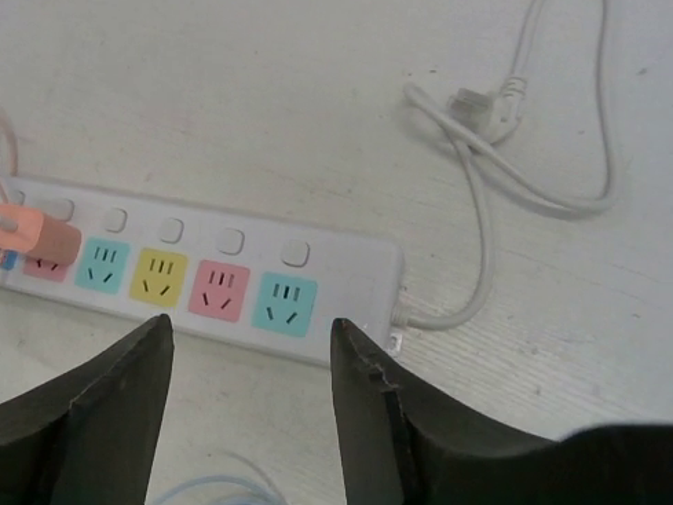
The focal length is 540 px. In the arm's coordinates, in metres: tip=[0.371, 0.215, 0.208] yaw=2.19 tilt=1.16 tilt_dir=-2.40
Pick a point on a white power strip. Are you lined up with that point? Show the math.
White power strip: at (242, 280)
Spot straight below the gripper: (343, 374)
Offset right in the picture ≈ -0.055 m
Offset up in the picture ≈ 0.054 m
Picture right, in the arm's axes = (cos(yaw), sin(yaw)) = (cos(2.19), sin(2.19)) = (-0.580, 0.814)
Picture up, in the arm's axes = (-sin(yaw), cos(yaw)) = (-0.814, -0.580)
Move = offset right × picture right + offset up × picture up = -0.055 × (-0.580, 0.814) + 0.054 × (-0.814, -0.580) = (-0.012, -0.076) m
Goal = tip + move = (0.371, 0.215) + (-0.012, -0.076) = (0.359, 0.139) m
Length of the move = √((-0.012)² + (-0.076)²) = 0.077 m
Lined up (within 0.02 m)? 0.077 ≥ 0.02, so no
